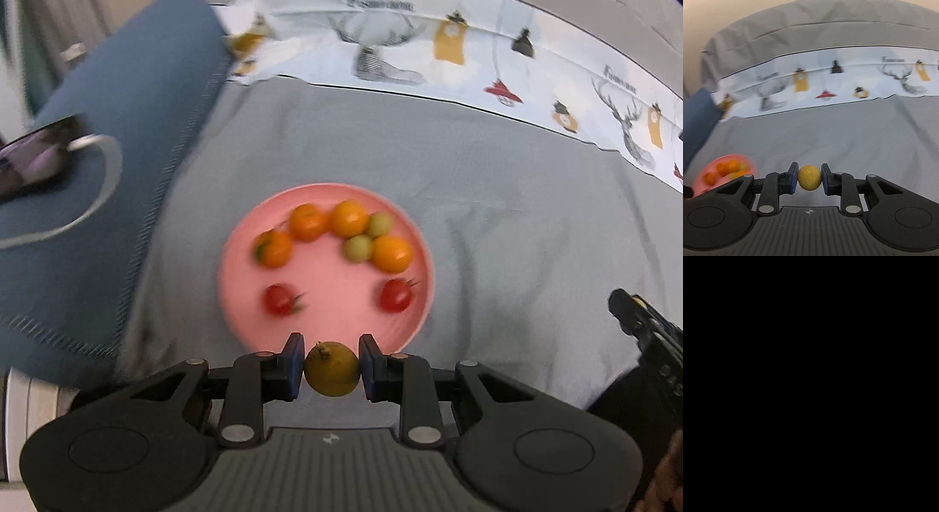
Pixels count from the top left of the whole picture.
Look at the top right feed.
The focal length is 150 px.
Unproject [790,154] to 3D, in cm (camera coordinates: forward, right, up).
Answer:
(37.2, -5.4, -6.7)

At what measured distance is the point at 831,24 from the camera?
53.7 cm

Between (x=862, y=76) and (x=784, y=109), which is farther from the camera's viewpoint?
(x=862, y=76)

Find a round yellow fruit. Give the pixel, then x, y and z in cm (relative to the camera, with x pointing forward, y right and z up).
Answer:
(809, 177), at (11.8, -0.1, -4.1)

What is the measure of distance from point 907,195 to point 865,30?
2.345ft

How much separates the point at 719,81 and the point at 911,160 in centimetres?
78.6

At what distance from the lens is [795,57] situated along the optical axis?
58.1 cm

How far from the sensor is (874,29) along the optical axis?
531mm

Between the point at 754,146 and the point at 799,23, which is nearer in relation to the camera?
the point at 754,146

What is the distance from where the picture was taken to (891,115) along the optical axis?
1.346 ft

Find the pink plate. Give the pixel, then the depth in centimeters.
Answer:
(711, 167), 34.2 centimeters

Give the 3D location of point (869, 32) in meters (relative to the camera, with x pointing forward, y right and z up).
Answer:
(0.544, 0.269, 0.445)

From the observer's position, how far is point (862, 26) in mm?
532

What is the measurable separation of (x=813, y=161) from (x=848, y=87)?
1.243 feet

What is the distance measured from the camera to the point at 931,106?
1.309 feet

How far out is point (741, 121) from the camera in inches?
21.36

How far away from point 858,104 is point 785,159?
0.306 m

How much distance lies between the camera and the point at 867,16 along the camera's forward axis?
0.506m

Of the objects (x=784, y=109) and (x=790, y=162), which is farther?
(x=784, y=109)
